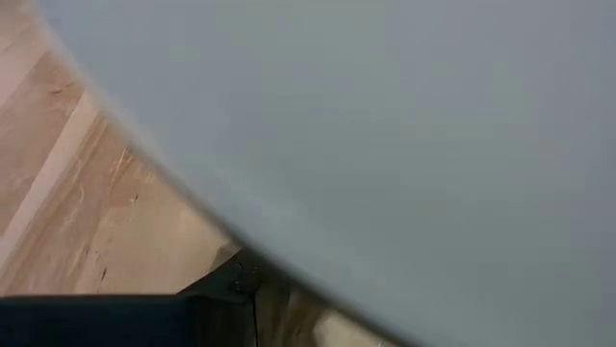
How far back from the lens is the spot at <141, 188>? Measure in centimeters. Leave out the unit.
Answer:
19.9
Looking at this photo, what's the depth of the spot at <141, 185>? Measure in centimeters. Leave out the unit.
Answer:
20.1
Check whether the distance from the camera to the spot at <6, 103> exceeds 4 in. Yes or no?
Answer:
yes
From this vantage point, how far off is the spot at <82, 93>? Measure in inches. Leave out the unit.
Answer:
9.4
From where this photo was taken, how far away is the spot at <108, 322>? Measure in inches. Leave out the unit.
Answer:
1.4
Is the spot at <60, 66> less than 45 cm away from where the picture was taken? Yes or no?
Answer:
yes
